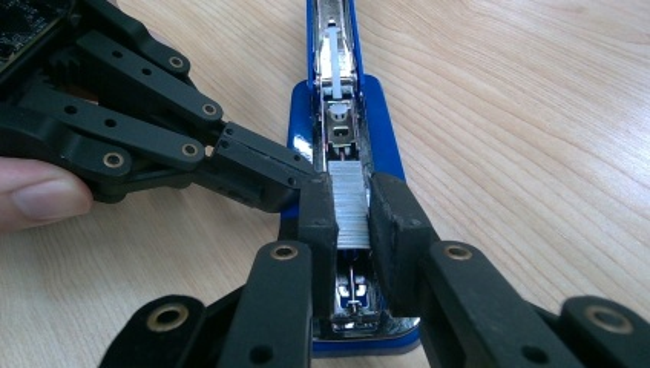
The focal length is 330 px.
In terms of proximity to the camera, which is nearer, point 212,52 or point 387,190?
point 387,190

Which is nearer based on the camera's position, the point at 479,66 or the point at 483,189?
the point at 483,189

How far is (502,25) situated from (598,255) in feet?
0.484

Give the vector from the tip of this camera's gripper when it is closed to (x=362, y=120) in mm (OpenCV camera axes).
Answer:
(7, -33, 29)

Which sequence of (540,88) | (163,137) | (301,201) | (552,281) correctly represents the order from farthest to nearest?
(540,88) → (552,281) → (163,137) → (301,201)

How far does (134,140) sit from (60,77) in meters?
0.035

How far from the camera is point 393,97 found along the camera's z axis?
18.5cm

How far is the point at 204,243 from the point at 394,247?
0.105m

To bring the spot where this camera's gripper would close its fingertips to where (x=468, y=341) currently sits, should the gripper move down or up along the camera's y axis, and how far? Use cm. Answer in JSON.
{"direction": "down", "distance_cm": 1.8}

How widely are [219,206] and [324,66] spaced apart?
0.270 ft

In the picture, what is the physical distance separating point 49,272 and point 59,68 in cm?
9.9

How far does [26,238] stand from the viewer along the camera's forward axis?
16.0 centimetres

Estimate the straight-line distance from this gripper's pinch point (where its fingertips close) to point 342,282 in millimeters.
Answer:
27

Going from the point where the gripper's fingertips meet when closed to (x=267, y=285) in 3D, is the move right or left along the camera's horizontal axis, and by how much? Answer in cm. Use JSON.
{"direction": "left", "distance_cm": 1.9}

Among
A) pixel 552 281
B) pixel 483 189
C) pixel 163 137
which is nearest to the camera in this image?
pixel 163 137

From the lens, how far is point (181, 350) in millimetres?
50

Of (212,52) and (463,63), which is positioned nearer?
(463,63)

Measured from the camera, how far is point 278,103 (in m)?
0.189

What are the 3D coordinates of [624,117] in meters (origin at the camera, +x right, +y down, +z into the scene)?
(0.151, -0.033, 0.166)

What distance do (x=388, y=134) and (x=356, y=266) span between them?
0.080 meters

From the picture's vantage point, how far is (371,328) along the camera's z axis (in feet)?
0.373

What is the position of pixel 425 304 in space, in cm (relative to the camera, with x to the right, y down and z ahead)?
(2.2, 2.6, 7.1)

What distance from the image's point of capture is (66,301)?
0.144m

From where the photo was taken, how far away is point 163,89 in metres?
0.113

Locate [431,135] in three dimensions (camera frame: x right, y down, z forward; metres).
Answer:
(0.055, -0.025, 0.170)

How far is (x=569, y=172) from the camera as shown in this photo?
154 millimetres

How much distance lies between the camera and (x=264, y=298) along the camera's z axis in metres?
0.058
